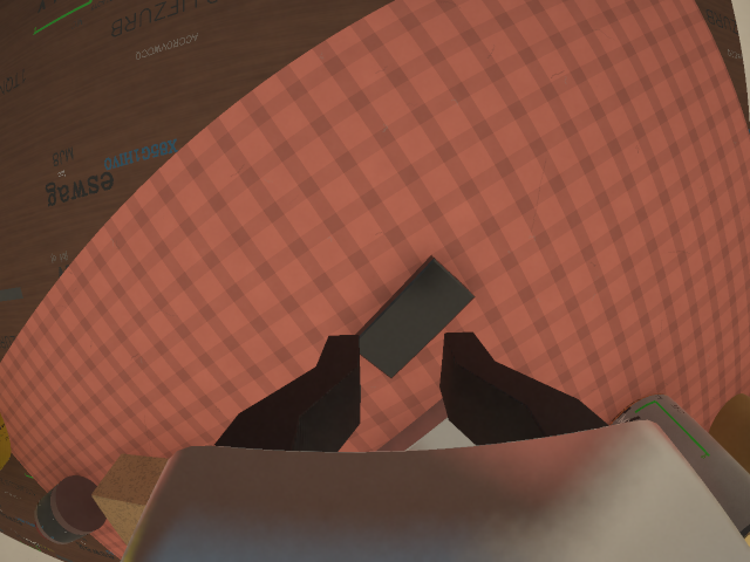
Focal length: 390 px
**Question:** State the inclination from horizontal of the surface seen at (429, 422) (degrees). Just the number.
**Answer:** 90

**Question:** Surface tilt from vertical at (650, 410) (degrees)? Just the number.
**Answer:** 0

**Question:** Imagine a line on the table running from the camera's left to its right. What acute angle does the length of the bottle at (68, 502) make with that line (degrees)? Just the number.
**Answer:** 37

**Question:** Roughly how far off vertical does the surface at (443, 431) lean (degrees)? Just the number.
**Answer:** 89

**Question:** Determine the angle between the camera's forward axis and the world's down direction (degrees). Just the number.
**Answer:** 17

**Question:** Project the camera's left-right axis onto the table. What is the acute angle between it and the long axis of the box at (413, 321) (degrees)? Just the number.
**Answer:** 48

